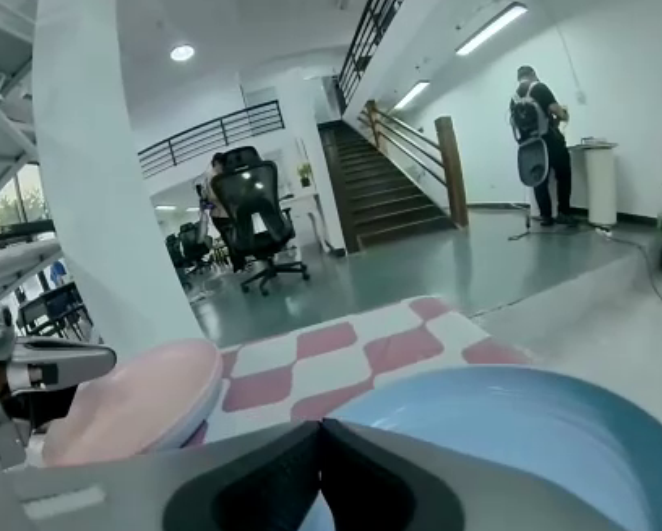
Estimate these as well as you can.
(1) Which sits closer to the camera, pixel x=326, y=101 or pixel x=216, y=294, in this frame? Use a full sentence.
Solution: Checking pixel x=326, y=101 against pixel x=216, y=294, the one with less depth is pixel x=216, y=294.
(2) distance camera pixel x=336, y=171
Use a full sentence.
Solution: Seen from the camera, pixel x=336, y=171 lies at a depth of 2.47 metres.
(3) Tell me the distance between the camera and pixel x=424, y=98. Use a full sentence.
Solution: The z-distance from the camera to pixel x=424, y=98 is 4.34 metres.
(4) Estimate the distance from the camera to pixel x=507, y=224. Use a full sentence.
Solution: The depth of pixel x=507, y=224 is 2.33 metres.
(5) I need the actual distance from pixel x=424, y=98 to pixel x=182, y=192, not the on-screen one. Use a full sentence.
Solution: In the real scene, pixel x=424, y=98 and pixel x=182, y=192 are separated by 5.87 metres, point to point.
(6) I'd like the distance from the camera to pixel x=182, y=192. Use a full sentence.
Solution: Relative to the camera, pixel x=182, y=192 sits at a depth of 5.59 metres.
(7) From the camera, how far is pixel x=304, y=252? Use a full sentence.
Solution: Pixel x=304, y=252 is at a depth of 3.39 metres.
